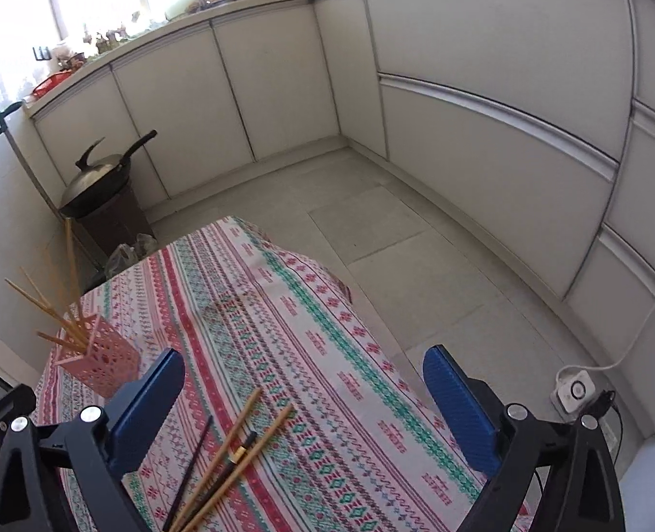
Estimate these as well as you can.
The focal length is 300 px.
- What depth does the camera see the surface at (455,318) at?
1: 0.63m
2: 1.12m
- 1
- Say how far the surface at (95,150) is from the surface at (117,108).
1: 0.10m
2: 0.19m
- 2
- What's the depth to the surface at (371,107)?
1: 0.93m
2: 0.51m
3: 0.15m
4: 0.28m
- 1
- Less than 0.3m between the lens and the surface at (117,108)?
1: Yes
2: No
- 2
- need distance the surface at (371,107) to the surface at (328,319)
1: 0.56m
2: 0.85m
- 2
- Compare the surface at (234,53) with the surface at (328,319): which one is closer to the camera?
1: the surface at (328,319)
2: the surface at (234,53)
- 1
